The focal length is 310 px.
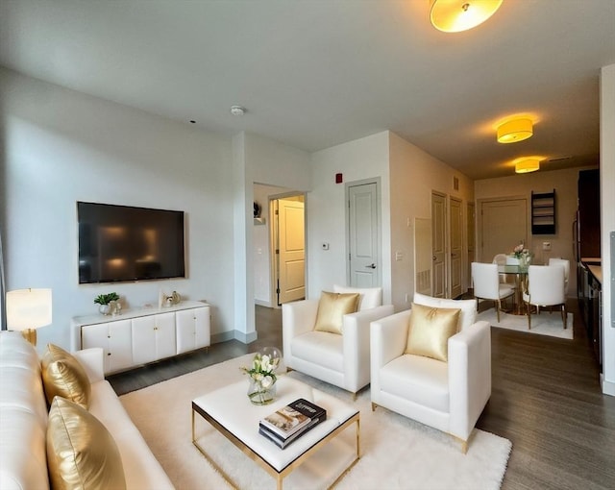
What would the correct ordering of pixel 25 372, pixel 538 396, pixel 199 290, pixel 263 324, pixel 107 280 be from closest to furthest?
1. pixel 25 372
2. pixel 538 396
3. pixel 107 280
4. pixel 199 290
5. pixel 263 324

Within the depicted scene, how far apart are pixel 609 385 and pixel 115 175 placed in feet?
16.6

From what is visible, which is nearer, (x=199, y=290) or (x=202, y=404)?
(x=202, y=404)

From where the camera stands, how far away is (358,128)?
412cm

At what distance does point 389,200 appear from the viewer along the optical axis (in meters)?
4.30

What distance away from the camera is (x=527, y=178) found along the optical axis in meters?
7.22

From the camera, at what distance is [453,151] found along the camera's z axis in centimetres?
528

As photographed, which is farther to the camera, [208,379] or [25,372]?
[208,379]

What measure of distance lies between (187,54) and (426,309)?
2.80 m

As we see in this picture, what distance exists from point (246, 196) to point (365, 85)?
2029 millimetres

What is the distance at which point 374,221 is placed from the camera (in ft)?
14.8

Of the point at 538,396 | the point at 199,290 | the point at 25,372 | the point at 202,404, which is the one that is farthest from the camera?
the point at 199,290

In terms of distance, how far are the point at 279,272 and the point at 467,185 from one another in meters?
5.02

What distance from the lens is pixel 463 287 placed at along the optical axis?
7.13 m

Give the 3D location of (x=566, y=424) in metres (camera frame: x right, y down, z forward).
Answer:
(1.84, 1.27, 2.17)

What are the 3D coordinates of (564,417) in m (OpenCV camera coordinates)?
(1.89, 1.27, 2.25)

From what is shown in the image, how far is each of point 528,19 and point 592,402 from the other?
9.63 ft

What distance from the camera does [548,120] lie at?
13.1 ft

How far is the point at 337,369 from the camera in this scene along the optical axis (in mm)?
2594

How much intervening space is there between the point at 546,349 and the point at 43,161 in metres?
5.70

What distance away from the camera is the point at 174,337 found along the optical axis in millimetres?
3367

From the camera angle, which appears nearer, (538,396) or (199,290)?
(538,396)

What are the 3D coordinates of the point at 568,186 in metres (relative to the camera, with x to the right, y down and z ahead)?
(5.78, -1.29, 6.79)
